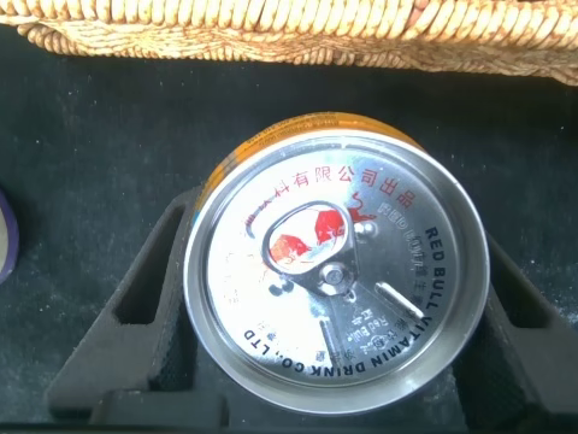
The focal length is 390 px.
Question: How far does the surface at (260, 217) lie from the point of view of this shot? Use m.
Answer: That's 0.084m.

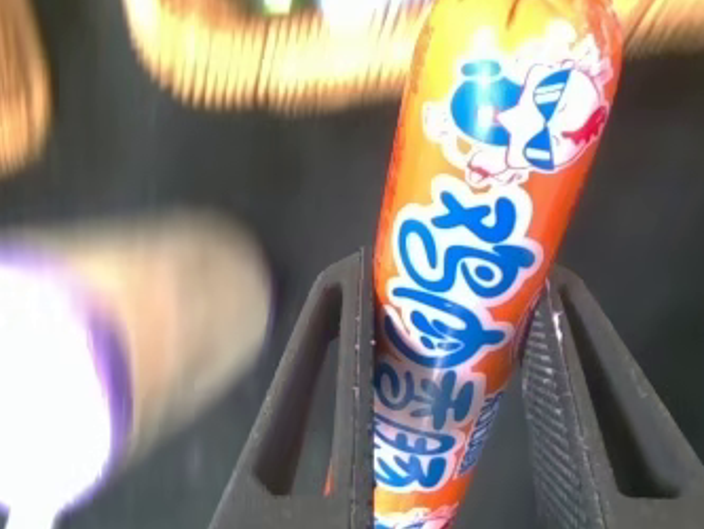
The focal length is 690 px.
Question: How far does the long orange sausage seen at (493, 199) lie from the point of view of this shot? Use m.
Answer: That's 0.093m.

